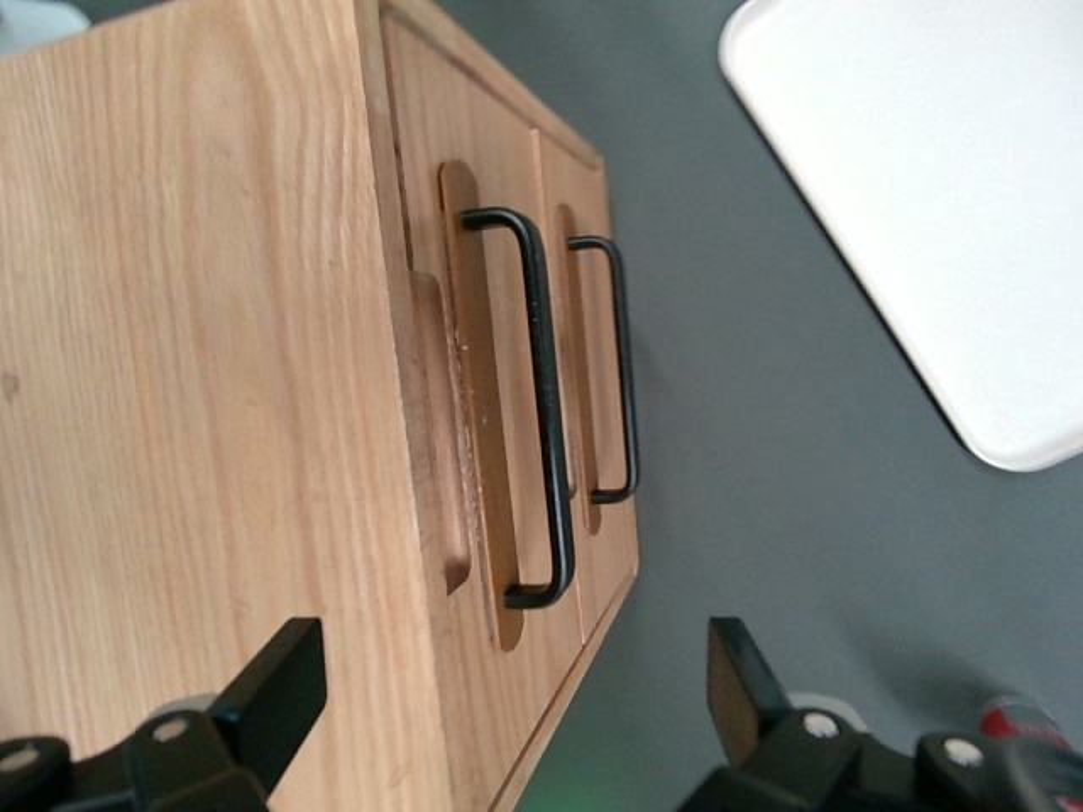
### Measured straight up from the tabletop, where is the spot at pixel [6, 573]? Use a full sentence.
The spot at pixel [6, 573] is 34.0cm above the tabletop.

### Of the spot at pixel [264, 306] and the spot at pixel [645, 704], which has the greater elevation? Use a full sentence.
The one that's higher is the spot at pixel [264, 306].

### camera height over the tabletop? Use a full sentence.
The camera is 52.8cm above the tabletop.

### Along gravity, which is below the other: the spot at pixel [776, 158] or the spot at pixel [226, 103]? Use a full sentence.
The one that's lower is the spot at pixel [776, 158].

